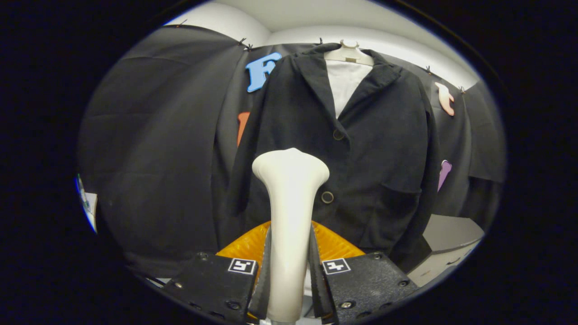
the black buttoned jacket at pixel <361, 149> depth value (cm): 23
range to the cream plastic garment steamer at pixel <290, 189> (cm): 12
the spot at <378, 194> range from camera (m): 0.22
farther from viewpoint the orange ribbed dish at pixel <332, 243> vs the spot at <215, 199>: spot at <215, 199>
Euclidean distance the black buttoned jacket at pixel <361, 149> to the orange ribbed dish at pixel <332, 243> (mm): 192
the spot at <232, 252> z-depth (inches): 3
